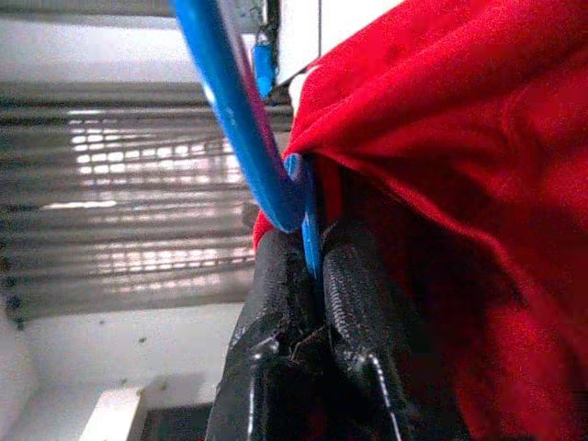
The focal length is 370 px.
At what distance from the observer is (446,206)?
0.101 m

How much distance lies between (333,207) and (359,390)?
45 millimetres

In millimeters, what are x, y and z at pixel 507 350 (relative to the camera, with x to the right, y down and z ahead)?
(57, 36, 98)

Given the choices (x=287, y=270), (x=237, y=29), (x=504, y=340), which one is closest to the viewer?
(x=237, y=29)

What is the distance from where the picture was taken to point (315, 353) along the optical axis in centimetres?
6.1

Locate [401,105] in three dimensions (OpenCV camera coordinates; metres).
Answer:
(0.025, -0.026, 0.085)

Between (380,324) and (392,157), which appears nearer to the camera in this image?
(380,324)

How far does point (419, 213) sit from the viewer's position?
10.7 cm

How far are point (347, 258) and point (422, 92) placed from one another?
4.2cm

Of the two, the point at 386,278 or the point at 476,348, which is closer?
the point at 386,278

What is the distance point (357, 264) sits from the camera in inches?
2.77

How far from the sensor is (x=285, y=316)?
0.207ft

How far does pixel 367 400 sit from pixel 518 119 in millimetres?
73

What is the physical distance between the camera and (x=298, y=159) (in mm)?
80

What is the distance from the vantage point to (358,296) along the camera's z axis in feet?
0.211

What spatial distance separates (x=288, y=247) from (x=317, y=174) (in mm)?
21

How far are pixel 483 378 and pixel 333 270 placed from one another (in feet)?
0.214

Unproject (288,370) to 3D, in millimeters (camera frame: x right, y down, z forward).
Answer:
(-1, 24, 57)

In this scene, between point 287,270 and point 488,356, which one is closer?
point 287,270

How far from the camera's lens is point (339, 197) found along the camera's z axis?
93 millimetres

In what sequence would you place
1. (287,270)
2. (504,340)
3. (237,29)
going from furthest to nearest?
1. (504,340)
2. (287,270)
3. (237,29)

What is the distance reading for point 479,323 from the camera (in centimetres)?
10.3

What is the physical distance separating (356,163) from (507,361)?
67 mm
